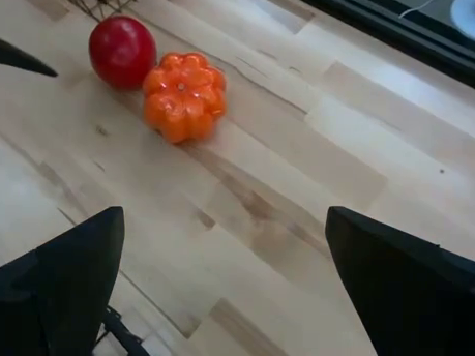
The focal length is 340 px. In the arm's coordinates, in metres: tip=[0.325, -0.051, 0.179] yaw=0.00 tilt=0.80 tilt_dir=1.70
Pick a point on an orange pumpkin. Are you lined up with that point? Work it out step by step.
Orange pumpkin: pixel (184, 83)
Spot straight below the gripper: (242, 283)
Offset right in the image ~ -0.043 m
Offset up in the image ~ 0.158 m
Image right, in the arm's axes = (cos(yaw), sin(yaw)) = (cos(0.00), sin(0.00)) = (1.000, 0.000)
Image up, in the arm's axes = (-sin(yaw), cos(yaw)) = (0.000, 1.000)
Move = offset right * image right + offset up * image up = -0.043 * (1.000, 0.000) + 0.158 * (0.000, 1.000) = (-0.043, 0.158) m
Goal = tip + move = (0.325, -0.051) + (-0.043, 0.158) = (0.282, 0.107) m
Distance to move = sqrt((-0.043)**2 + 0.158**2) = 0.164 m
Lined up (within 0.02 m)? 0.164 >= 0.02, so no
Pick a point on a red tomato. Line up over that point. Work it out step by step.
Red tomato: pixel (122, 43)
Spot straight below the gripper: (242, 283)
Offset right in the image ~ -0.106 m
Offset up in the image ~ 0.215 m
Image right, in the arm's axes = (cos(yaw), sin(yaw)) = (cos(0.00), sin(0.00)) = (1.000, 0.000)
Image up, in the arm's axes = (-sin(yaw), cos(yaw)) = (0.000, 1.000)
Move = offset right * image right + offset up * image up = -0.106 * (1.000, 0.000) + 0.215 * (0.000, 1.000) = (-0.106, 0.215) m
Goal = tip + move = (0.325, -0.051) + (-0.106, 0.215) = (0.219, 0.164) m
Distance to move = sqrt((-0.106)**2 + 0.215**2) = 0.240 m
Lined up before moving (within 0.02 m)? 0.240 >= 0.02, so no
